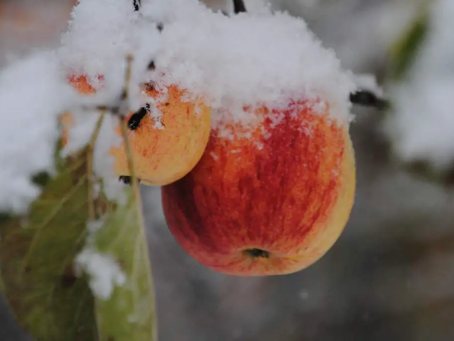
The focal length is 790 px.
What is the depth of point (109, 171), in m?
0.25
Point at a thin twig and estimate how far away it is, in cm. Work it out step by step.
Pixel: (125, 122)
Endpoints: (127, 56), (133, 187)
Size in pixels = sqrt((133 - 127)^2 + (187 - 56)^2) = 131 px
Real size ≈ 4.0 cm
Distance from the camera = focal length * real size / size in pixels = 790 * 4.0 / 131 = 24.1 cm
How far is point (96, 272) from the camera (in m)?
0.24
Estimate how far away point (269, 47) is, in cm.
29.5
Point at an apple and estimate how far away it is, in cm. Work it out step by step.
Pixel: (266, 192)
Endpoints: (183, 247), (348, 137)
Size in pixels = sqrt((348 - 183)^2 + (247 - 137)^2) = 198 px
Real size ≈ 7.5 cm
Distance from the camera = focal length * real size / size in pixels = 790 * 7.5 / 198 = 29.9 cm
